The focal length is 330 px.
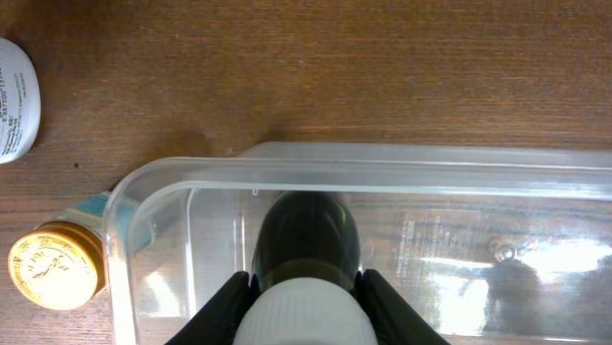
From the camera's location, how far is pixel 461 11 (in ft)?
0.51

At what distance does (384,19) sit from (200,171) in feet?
0.41

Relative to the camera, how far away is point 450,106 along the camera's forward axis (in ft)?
0.55

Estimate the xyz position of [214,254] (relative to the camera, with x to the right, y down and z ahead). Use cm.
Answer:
(-5.4, 4.8, 19.1)

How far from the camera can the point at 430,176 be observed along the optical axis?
78 mm

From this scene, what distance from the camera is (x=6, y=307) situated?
20.6cm

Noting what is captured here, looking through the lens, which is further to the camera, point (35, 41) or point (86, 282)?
point (35, 41)

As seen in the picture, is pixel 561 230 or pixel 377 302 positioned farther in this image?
pixel 561 230

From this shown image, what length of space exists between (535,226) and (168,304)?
220 mm

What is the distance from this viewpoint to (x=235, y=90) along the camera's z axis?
6.66 inches

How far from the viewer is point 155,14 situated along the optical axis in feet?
0.53

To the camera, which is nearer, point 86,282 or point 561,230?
point 86,282

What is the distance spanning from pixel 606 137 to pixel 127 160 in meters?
0.26

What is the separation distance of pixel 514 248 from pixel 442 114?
0.09 meters

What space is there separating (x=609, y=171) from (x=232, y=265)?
213 millimetres

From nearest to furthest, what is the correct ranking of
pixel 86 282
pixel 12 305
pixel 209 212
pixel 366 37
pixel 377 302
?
1. pixel 377 302
2. pixel 86 282
3. pixel 366 37
4. pixel 209 212
5. pixel 12 305

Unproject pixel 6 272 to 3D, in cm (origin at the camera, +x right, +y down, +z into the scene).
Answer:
(-18.4, 6.1, 20.1)

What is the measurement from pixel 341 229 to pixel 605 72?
0.17 metres

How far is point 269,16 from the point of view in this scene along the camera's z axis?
0.526ft

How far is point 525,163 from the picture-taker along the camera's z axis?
0.563ft

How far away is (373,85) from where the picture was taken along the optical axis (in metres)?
0.17

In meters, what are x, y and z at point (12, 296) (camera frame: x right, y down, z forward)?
(-0.184, 0.078, 0.204)

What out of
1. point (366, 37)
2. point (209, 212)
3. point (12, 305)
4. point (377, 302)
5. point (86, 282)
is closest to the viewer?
point (377, 302)
